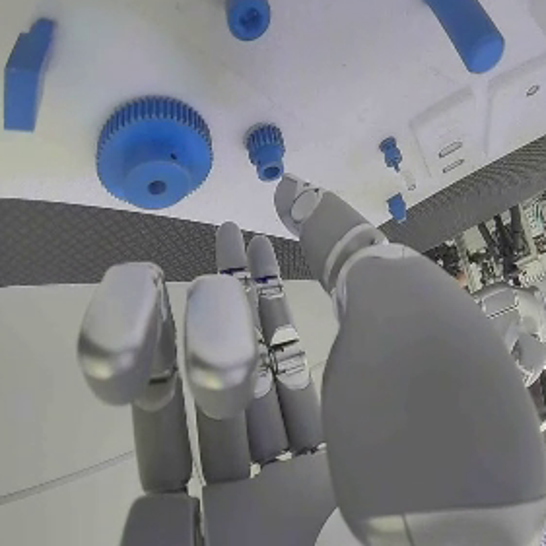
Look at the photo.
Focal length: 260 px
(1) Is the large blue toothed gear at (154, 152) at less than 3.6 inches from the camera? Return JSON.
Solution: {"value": false}
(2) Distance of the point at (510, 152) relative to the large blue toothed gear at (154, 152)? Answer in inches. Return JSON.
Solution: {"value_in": 15}
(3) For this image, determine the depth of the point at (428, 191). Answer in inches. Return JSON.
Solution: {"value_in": 12}
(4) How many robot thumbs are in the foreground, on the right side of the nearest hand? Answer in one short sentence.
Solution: There is one thumb on the right side of the nearest hand.
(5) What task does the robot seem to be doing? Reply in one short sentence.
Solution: The robot hand seems to be reaching for blue mechanical parts on a white surface, perhaps to pick one up.
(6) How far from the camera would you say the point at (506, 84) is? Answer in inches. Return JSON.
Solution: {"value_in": 5}
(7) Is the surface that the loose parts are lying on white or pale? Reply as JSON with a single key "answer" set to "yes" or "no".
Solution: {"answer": "yes"}
